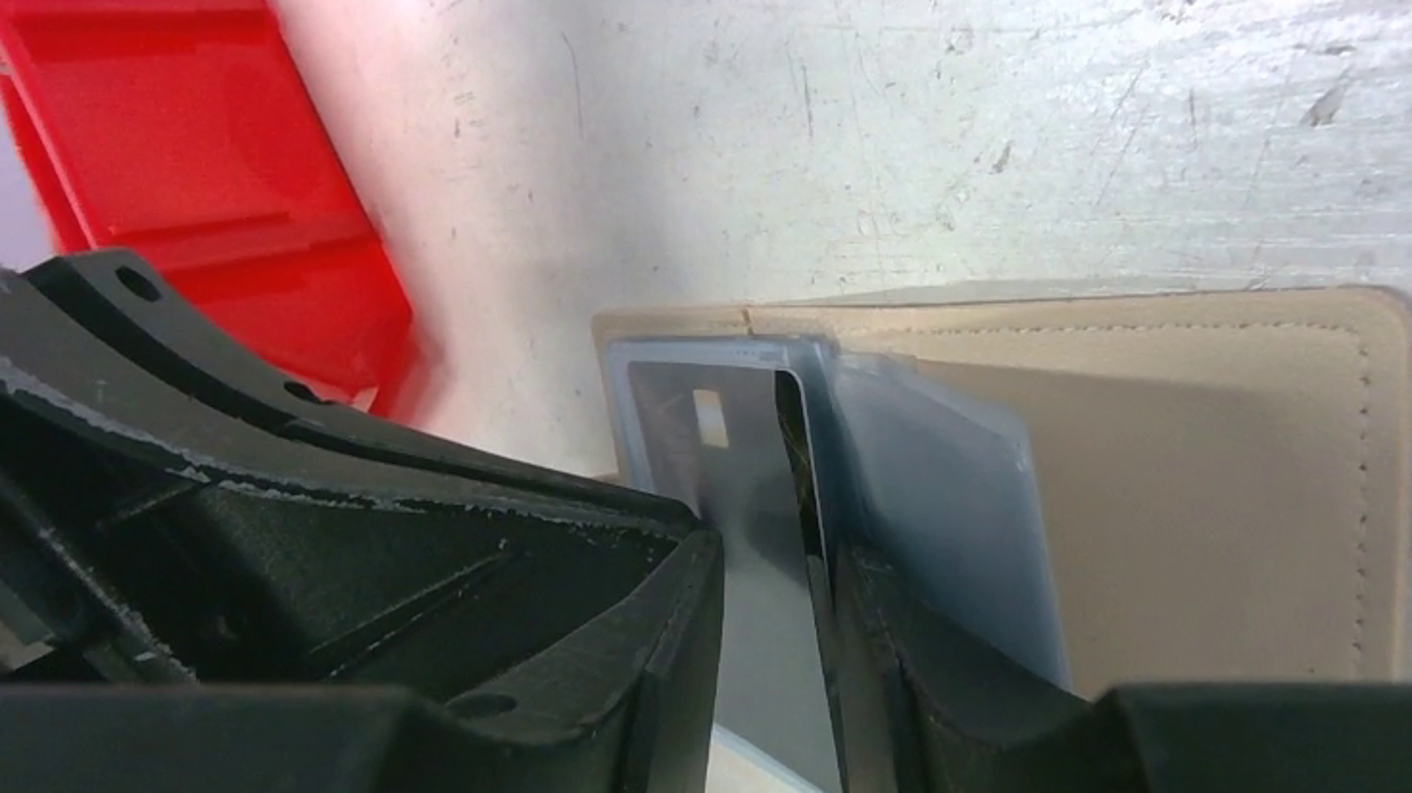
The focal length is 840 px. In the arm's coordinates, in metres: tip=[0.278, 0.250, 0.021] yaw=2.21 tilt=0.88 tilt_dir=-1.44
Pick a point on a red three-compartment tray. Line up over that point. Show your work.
Red three-compartment tray: at (162, 120)
Spot straight below the gripper: (793, 542)
Error right in the image ≈ -0.248 m
Error up in the image ≈ 0.056 m
Image right, in the arm's axes = (cos(yaw), sin(yaw)) = (cos(2.21), sin(2.21)) = (-0.597, 0.803)
Image up, in the arm's axes = (-sin(yaw), cos(yaw)) = (-0.803, -0.597)
Move = error right × image right + error up × image up = -0.248 × (-0.597, 0.803) + 0.056 × (-0.803, -0.597) = (0.103, -0.233) m
Target = tip + move = (0.278, 0.250) + (0.103, -0.233) = (0.381, 0.017) m
Distance to move = √(0.103² + (-0.233)²) = 0.255 m
Lined up before moving (within 0.02 m)? 0.255 ≥ 0.02, so no
